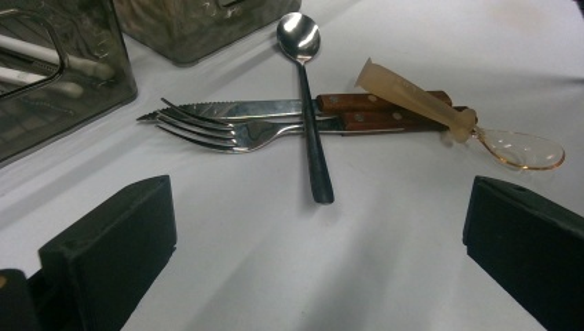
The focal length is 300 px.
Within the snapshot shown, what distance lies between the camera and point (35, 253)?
0.398 ft

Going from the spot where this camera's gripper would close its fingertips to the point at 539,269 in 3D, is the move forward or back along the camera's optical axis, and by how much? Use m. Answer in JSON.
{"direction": "back", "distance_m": 0.050}

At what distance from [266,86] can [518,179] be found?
172mm

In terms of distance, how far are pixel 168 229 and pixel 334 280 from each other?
0.079m

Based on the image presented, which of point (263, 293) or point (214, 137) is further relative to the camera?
point (214, 137)

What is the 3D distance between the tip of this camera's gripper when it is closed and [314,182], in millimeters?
30

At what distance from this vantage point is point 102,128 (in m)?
0.166

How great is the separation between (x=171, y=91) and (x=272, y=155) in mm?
82

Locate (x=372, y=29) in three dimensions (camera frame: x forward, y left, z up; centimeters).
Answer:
(28.6, -7.7, 13.1)

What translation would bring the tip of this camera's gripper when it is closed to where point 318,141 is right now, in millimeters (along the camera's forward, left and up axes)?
(53, -5, 21)

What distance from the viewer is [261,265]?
13.0 cm

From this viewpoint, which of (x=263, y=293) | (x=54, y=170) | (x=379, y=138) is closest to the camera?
(x=263, y=293)

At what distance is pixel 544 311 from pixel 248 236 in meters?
0.105

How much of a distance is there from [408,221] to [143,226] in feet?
0.419

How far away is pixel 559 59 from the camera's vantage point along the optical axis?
0.973ft

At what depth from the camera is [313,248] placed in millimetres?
138

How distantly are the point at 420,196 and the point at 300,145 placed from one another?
0.073 metres

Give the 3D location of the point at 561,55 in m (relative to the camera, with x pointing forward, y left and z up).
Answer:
(0.303, -0.274, 0.112)

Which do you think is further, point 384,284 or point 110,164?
point 110,164

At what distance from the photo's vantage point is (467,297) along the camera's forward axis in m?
0.133

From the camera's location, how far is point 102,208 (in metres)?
0.066

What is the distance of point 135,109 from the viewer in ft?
0.585

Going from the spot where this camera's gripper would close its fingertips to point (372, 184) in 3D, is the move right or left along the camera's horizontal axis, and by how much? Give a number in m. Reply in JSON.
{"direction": "right", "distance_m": 0.035}

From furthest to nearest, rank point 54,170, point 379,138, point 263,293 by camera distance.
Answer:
point 379,138, point 54,170, point 263,293

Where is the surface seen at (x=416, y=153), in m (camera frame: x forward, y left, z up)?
(0.186, -0.078, 0.007)

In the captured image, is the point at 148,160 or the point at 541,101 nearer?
the point at 148,160

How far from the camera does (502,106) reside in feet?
0.761
